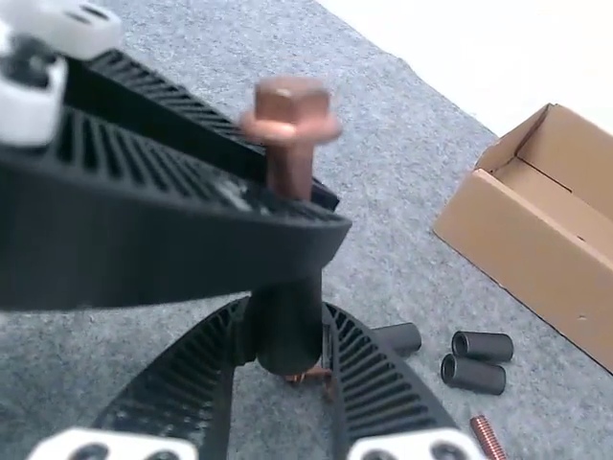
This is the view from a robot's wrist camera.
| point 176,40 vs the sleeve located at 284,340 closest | the sleeve located at 284,340 |
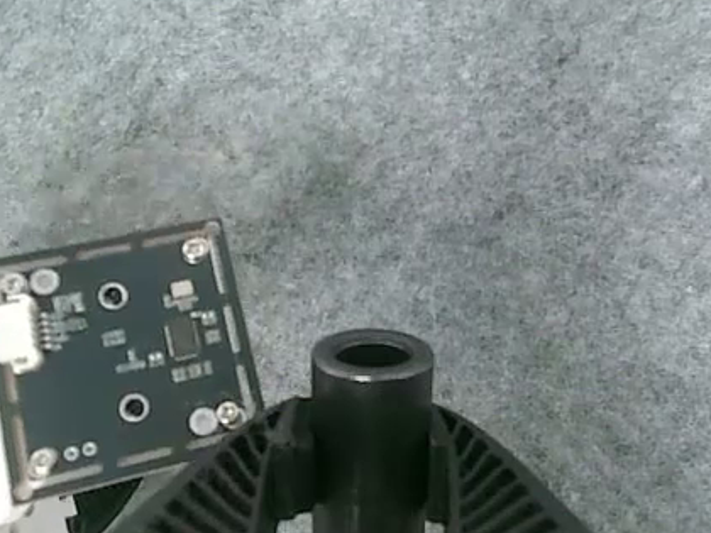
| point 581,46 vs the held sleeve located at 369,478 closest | the held sleeve located at 369,478 |
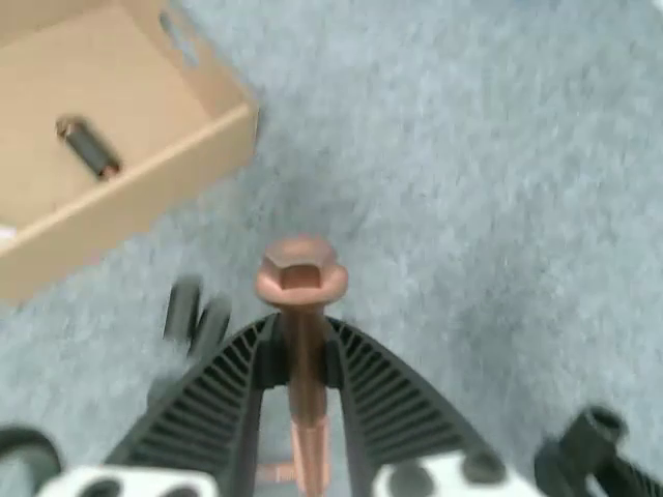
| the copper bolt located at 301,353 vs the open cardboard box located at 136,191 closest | the copper bolt |
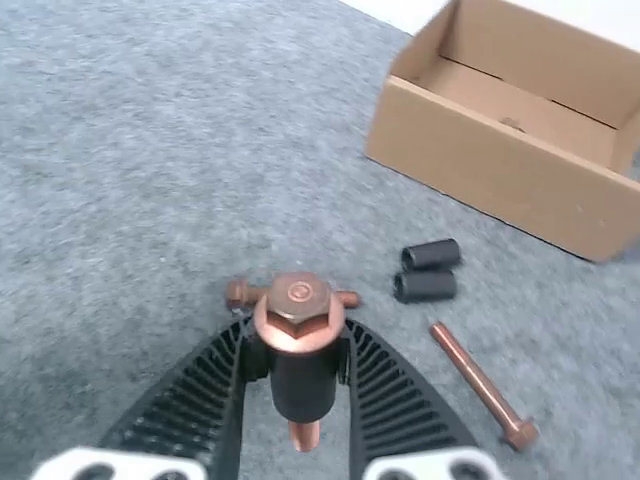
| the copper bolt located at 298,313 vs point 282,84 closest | the copper bolt located at 298,313 |
